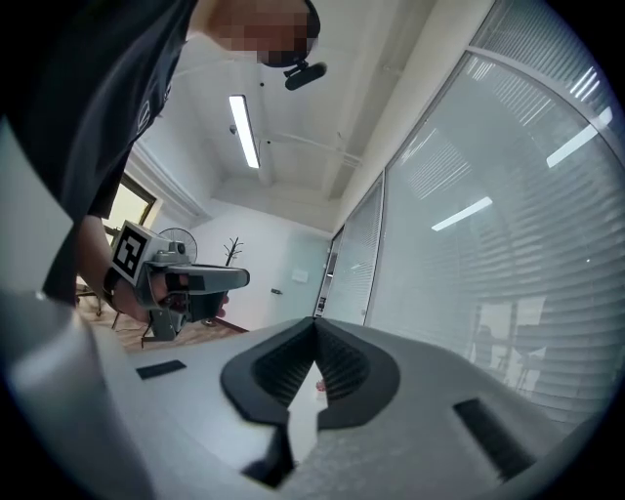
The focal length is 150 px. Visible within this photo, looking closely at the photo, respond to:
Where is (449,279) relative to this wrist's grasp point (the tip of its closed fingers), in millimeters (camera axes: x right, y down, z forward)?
(450, 51, 267)

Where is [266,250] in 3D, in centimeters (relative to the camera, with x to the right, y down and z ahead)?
(-89.4, 5.1, 270.2)

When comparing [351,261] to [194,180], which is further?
[194,180]

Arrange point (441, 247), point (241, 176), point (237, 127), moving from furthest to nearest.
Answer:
point (241, 176) → point (237, 127) → point (441, 247)

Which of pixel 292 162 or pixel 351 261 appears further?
pixel 292 162

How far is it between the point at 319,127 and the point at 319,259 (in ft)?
7.151

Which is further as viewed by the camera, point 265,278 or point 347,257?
point 265,278

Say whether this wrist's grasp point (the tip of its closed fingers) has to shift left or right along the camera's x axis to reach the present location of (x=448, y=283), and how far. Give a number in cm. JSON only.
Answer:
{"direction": "right", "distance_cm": 44.7}

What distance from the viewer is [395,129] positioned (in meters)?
0.960

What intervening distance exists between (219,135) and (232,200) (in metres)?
1.365

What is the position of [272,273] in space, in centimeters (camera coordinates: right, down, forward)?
(-73.8, 47.7, 260.5)

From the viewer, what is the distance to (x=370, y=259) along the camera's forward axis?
1030mm

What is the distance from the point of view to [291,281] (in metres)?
2.602

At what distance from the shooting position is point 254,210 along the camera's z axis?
9.535ft

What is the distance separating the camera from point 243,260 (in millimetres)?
2605

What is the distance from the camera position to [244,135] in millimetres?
1532

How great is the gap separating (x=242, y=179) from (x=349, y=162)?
2458mm

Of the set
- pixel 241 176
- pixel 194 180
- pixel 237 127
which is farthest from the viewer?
pixel 241 176

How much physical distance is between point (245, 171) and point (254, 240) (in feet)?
5.355

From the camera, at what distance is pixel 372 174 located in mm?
1375

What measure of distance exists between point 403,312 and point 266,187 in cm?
334.0

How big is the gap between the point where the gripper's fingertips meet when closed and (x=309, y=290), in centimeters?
259.0

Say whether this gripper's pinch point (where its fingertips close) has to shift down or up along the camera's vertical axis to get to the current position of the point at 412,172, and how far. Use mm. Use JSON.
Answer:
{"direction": "up", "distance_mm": 491}

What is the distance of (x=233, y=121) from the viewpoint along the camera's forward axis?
176.3cm

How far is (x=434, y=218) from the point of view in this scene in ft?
1.656

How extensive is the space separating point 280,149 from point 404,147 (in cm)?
217.2

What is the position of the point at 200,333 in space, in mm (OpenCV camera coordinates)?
(-1737, 1323, 1751)
